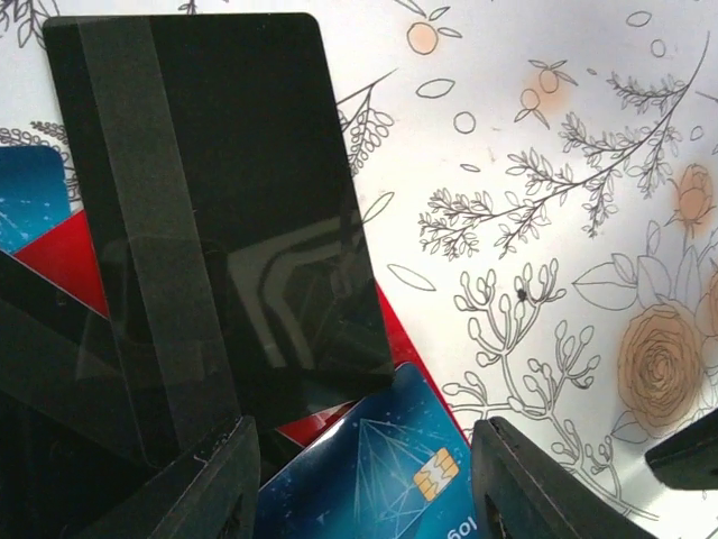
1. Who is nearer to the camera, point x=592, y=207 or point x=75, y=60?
Point x=75, y=60 is closer.
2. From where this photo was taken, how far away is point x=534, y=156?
The camera is 5.2in from point x=534, y=156.
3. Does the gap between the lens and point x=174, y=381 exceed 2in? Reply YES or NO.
YES.
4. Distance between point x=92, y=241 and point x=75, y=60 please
roughly 1.3in
